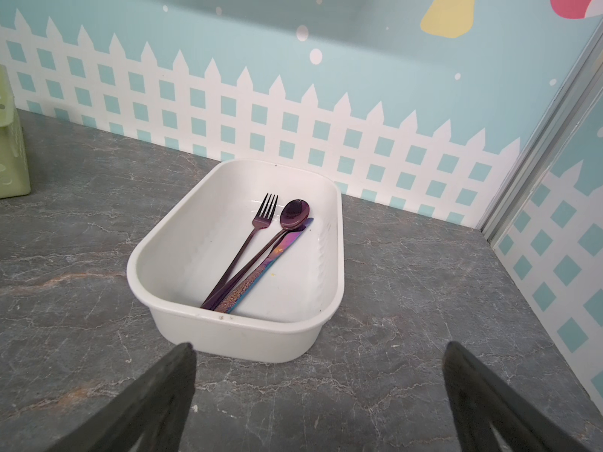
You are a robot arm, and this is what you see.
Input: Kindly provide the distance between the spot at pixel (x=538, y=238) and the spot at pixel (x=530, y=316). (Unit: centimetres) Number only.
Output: 14.8
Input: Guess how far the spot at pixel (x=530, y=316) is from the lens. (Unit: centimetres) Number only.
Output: 30.2
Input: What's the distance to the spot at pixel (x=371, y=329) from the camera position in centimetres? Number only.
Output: 25.5
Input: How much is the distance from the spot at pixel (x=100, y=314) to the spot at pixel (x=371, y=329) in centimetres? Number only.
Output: 24.2
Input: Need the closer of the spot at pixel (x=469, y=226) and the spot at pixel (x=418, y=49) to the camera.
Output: spot at pixel (x=418, y=49)
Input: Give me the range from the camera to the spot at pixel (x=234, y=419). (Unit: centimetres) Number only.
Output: 18.4
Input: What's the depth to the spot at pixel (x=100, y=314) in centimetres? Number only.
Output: 22.9
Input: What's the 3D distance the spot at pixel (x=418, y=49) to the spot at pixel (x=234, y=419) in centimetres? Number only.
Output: 48.4
